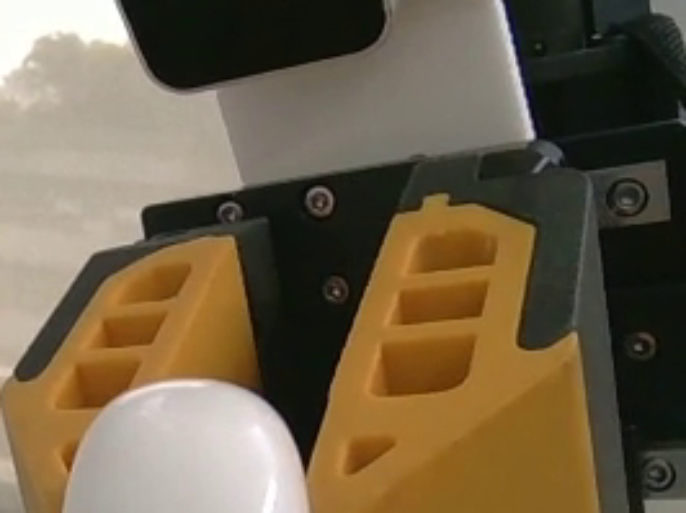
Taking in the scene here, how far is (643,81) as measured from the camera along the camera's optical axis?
0.25 meters

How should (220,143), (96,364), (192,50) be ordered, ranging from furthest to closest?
1. (220,143)
2. (192,50)
3. (96,364)

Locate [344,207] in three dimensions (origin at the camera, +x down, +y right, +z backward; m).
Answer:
(-0.008, 0.000, -0.167)

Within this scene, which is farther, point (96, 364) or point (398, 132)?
point (398, 132)

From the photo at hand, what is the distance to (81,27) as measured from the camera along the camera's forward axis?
2.688 feet

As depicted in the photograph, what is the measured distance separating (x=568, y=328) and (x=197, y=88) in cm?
8.2

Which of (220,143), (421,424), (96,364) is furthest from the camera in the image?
(220,143)

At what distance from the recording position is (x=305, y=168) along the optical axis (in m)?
0.18

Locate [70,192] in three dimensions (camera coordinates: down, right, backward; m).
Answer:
(-0.054, -0.224, -0.822)

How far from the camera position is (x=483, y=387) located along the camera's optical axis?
0.10 m

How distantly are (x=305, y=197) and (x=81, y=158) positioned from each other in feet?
2.26

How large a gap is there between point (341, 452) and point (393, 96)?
0.08 m

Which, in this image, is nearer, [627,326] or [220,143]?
[627,326]

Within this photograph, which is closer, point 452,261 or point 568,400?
point 568,400

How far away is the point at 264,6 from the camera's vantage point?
0.517 ft

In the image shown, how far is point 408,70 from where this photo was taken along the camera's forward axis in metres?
0.17

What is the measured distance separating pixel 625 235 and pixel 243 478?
0.11 meters

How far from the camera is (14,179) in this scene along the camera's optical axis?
0.83 m

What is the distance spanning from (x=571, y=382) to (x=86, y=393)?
6.2 cm

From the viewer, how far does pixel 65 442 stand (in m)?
0.12

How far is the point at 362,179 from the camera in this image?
0.17 metres

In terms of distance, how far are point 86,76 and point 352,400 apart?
75.8cm

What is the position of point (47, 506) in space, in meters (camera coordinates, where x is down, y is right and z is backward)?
(0.028, -0.032, -0.107)
